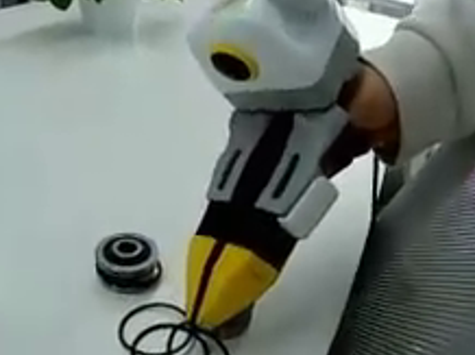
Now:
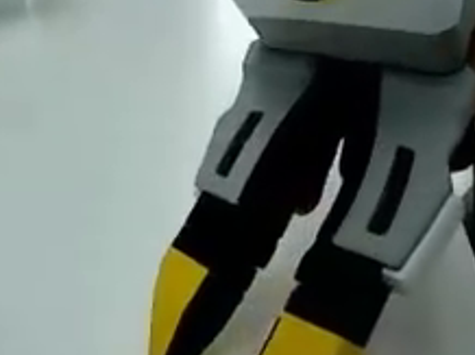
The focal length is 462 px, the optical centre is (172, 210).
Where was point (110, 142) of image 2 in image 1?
[161, 140]
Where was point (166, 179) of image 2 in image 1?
[186, 165]
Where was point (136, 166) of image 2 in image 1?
[172, 155]
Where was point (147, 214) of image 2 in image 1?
[168, 180]
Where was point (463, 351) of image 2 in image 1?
[319, 277]
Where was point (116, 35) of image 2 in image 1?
[193, 69]
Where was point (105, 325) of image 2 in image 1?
[126, 222]
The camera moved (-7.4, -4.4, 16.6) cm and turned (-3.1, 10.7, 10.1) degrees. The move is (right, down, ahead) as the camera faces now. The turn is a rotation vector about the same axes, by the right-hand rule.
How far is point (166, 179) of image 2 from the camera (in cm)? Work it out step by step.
In image 1: (186, 165)
Lens distortion: small
Without the rotation = (186, 165) rotated by (3.1, -10.7, -10.1) degrees = (89, 145)
Disparity in x = 89 − 166 = -77 px
Pixels from centre = 89 − 172 = -83 px
Depth = (focal length × move right − pixels from centre × move ahead) ÷ disparity = (462 × (-7.4) − (-83) × 16.6) ÷ (-77) = (-3418.8 − (-1377.8)) ÷ (-77) = -2041 ÷ (-77) = 26.5 cm
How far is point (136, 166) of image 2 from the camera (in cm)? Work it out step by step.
In image 1: (172, 155)
Lens distortion: small
Without the rotation = (172, 155) rotated by (3.1, -10.7, -10.1) degrees = (73, 137)
Disparity in x = 73 − 136 = -63 px
Pixels from centre = 73 − 172 = -99 px
Depth = (focal length × move right − pixels from centre × move ahead) ÷ disparity = (462 × (-7.4) − (-99) × 16.6) ÷ (-63) = (-3418.8 − (-1643.4)) ÷ (-63) = -1775.4 ÷ (-63) = 28.2 cm
